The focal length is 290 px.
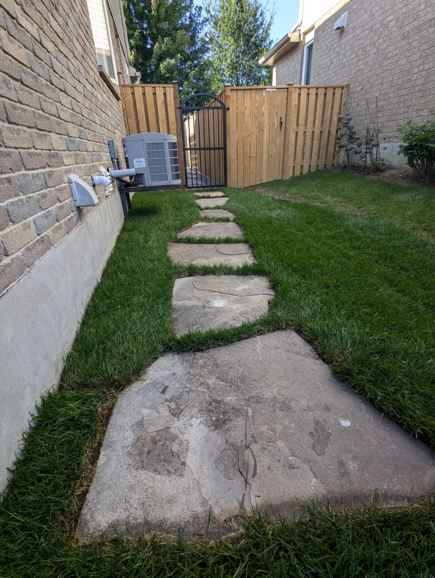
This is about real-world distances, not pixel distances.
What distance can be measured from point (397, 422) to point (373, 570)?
0.54 meters

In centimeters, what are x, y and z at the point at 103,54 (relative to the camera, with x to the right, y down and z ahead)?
(-158, -323, 399)

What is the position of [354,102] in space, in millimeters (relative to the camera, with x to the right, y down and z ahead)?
(3260, -4436, 6891)

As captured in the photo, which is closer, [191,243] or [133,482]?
[133,482]

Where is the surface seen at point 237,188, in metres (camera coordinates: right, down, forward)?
(0.47, -2.30, 6.65)

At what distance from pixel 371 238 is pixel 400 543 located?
280cm

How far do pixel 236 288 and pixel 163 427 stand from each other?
1246mm

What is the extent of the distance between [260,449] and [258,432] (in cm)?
7

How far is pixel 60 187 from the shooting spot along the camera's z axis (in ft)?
5.38

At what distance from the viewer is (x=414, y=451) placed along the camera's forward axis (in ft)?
3.36

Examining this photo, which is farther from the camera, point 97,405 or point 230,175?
point 230,175

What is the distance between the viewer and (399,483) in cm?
93

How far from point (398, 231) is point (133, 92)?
543cm

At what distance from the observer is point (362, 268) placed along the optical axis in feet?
7.86

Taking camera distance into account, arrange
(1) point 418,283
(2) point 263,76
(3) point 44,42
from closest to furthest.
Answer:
1. (3) point 44,42
2. (1) point 418,283
3. (2) point 263,76

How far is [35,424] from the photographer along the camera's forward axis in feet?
3.60

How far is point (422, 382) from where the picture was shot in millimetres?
1247

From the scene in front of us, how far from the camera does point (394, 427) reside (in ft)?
3.65

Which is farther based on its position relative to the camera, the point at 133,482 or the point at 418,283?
the point at 418,283

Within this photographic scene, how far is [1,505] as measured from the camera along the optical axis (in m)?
0.86

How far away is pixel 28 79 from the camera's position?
133 cm

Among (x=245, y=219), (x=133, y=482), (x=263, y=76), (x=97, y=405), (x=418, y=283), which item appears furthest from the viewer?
(x=263, y=76)

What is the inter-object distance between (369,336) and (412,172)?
5.35 metres
